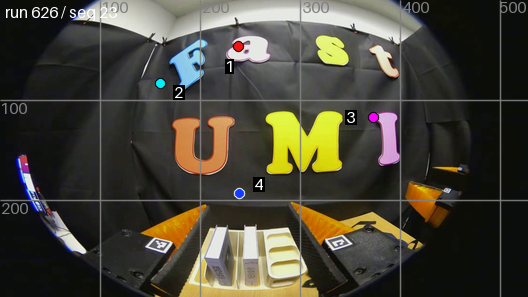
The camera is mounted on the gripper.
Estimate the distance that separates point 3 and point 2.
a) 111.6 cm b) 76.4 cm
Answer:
a)
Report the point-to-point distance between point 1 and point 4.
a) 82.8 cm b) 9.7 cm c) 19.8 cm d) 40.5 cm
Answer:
a)
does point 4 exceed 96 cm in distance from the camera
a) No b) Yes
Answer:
a)
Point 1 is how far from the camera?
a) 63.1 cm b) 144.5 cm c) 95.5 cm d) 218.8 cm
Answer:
a)
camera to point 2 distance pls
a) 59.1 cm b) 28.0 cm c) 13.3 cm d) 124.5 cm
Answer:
a)
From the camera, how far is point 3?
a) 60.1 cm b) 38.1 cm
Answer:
a)
